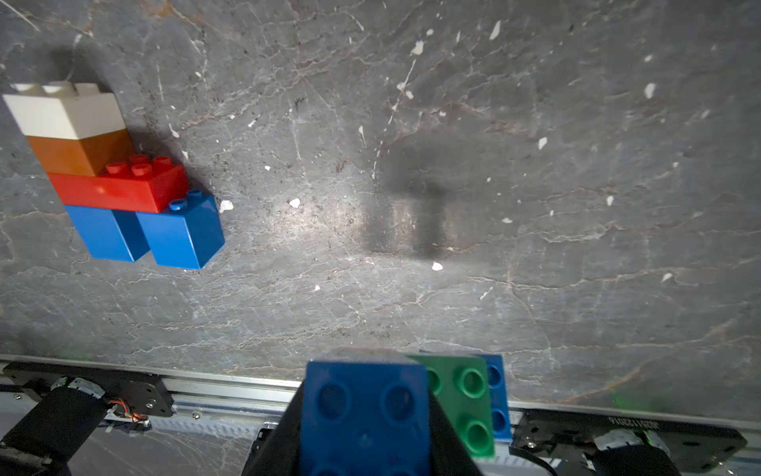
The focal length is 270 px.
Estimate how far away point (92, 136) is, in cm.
15.1
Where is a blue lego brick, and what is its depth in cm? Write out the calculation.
Pixel: (366, 433)
Edge pixels: (302, 418), (428, 418)
Apparent size = 428 - 302 = 126 px
Physical size ≈ 3.2 cm
Distance from the camera = focal length · physical size / apparent size = 270 · 3.2 / 126 = 6.9 cm
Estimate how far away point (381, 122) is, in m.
0.15
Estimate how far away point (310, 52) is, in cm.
14.2
